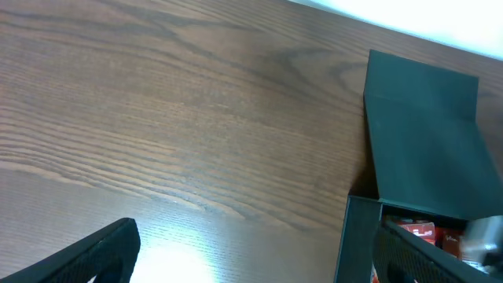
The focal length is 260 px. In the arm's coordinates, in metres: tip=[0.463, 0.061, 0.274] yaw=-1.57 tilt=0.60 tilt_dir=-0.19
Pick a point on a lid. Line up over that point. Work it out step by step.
Lid: at (437, 173)
Spot straight below the gripper: (228, 190)
Error right in the image ≈ 0.285 m
Error up in the image ≈ 0.026 m
Image right, in the arm's axes = (cos(yaw), sin(yaw)) = (cos(-1.57), sin(-1.57)) = (0.001, -1.000)
Image up, in the arm's axes = (-sin(yaw), cos(yaw)) = (1.000, 0.001)
Move = error right × image right + error up × image up = 0.285 × (0.001, -1.000) + 0.026 × (1.000, 0.001) = (0.026, -0.285) m
Target = tip + move = (0.463, 0.061) + (0.026, -0.285) = (0.489, -0.224) m
Length of the move = √(0.026² + (-0.285)²) = 0.286 m
Lined up already (within 0.02 m)? 0.286 ≥ 0.02, so no
